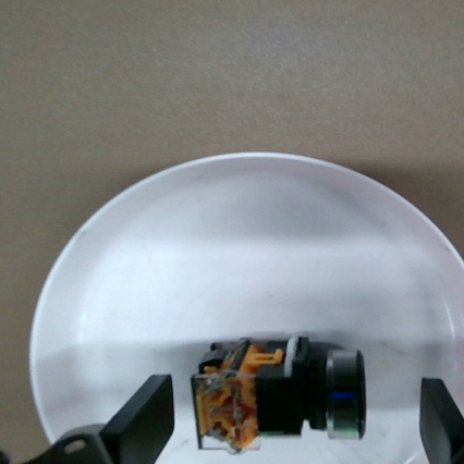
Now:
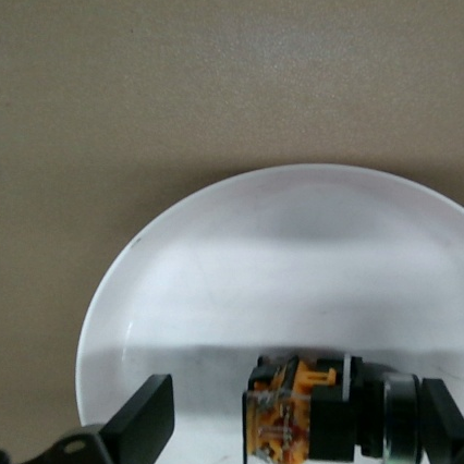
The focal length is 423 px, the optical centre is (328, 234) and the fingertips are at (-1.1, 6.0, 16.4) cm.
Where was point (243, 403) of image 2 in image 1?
[192, 385]
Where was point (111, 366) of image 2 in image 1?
[67, 363]
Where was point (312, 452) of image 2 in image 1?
[260, 428]
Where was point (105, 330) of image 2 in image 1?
[57, 326]
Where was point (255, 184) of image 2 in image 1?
[194, 174]
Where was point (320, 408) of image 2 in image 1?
[266, 385]
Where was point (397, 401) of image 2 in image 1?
[338, 375]
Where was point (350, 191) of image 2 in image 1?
[286, 178]
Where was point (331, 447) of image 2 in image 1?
[279, 422]
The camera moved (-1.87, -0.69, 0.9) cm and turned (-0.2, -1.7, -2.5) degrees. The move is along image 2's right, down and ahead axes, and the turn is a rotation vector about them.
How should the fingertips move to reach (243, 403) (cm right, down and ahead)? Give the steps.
Same point in image 1: (192, 385)
Lens distortion: small
With the camera's turn undone = (192, 385) rotated by (0.2, 1.7, 2.5) degrees = (200, 376)
Disparity in x = 200 - 243 = -43 px
Pixels from centre = 200 - 328 = -128 px
Depth = (focal length * move right - pixels from centre * move ahead) / disparity = (423 * (-1.87) - (-128) * 0.9) / (-43) = (-791.01 - (-115.2)) / (-43) = -675.81 / (-43) = 15.7 cm
Right of the camera = (x - centre x) * depth / focal length = (243 - 328) * 15.7 / 423 = -3.2 cm
Down from the camera = (y - centre y) * depth / focal length = (403 - 234) * 15.7 / 423 = 6.3 cm
Offset = (right, down, depth) - fingertips = (-3.2, 6.3, 15.7) - (-1.1, 6.0, 16.4) = (-2.1, 0.3, -0.7) cm
Is that point where the fingertips would close? maybe
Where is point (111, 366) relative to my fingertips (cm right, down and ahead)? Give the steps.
Same point in image 1: (67, 363)
Lens distortion: small
With the camera's turn undone = (67, 363) rotated by (0.2, 1.7, 2.5) degrees = (79, 348)
Disparity in x = 79 - 111 = -32 px
Pixels from centre = 79 - 328 = -249 px
Depth = (focal length * move right - pixels from centre * move ahead) / disparity = (423 * (-1.87) - (-249) * 0.9) / (-32) = (-791.01 - (-224.1)) / (-32) = -566.91 / (-32) = 17.7 cm
Right of the camera = (x - centre x) * depth / focal length = (111 - 328) * 17.7 / 423 = -9.1 cm
Down from the camera = (y - centre y) * depth / focal length = (366 - 234) * 17.7 / 423 = 5.5 cm
Offset = (right, down, depth) - fingertips = (-9.1, 5.5, 17.7) - (-1.1, 6.0, 16.4) = (-8.0, -0.5, 1.3) cm
Is that point where the fingertips would close? no
